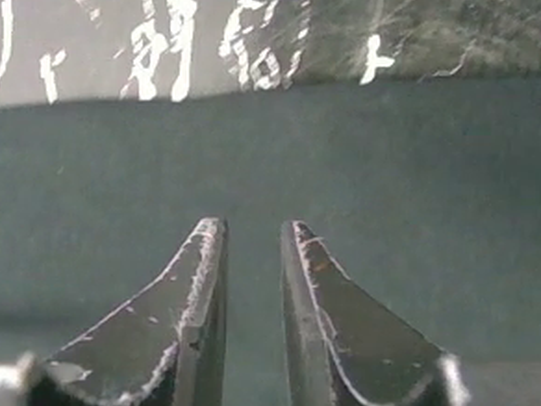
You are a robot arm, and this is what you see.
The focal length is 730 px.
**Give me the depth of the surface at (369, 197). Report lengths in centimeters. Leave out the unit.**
20.3

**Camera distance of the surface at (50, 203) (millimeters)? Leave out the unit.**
275

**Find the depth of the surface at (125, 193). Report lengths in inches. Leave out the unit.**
10.0

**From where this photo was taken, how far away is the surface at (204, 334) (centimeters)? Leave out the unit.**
9.2

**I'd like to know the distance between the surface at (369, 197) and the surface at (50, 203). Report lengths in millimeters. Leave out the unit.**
132

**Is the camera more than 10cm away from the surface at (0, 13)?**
yes

